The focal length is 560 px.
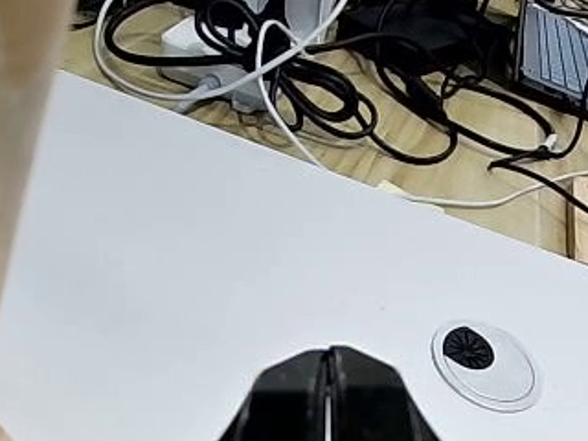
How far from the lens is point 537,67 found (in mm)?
620

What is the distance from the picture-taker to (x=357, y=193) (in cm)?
36.1

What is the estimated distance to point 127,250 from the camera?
0.27 meters

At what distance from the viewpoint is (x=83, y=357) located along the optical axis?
22.0 centimetres

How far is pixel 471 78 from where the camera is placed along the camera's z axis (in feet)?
1.94

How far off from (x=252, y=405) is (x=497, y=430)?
194mm

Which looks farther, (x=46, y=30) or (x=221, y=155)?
(x=221, y=155)

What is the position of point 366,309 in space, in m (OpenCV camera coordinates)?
(0.037, 0.045, 0.277)

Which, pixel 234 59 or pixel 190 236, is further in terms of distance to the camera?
pixel 234 59

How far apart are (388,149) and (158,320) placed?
24.8cm

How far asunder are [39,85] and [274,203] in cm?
25.3

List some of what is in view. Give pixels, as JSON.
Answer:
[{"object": "cable grommet", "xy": [487, 364]}]

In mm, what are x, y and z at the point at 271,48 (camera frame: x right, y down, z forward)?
(-15, -116, 419)

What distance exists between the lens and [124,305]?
0.805 feet

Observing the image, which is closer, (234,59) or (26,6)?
(26,6)

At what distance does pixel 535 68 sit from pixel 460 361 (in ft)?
1.48

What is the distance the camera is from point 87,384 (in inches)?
8.29

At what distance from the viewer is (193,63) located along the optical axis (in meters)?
0.42
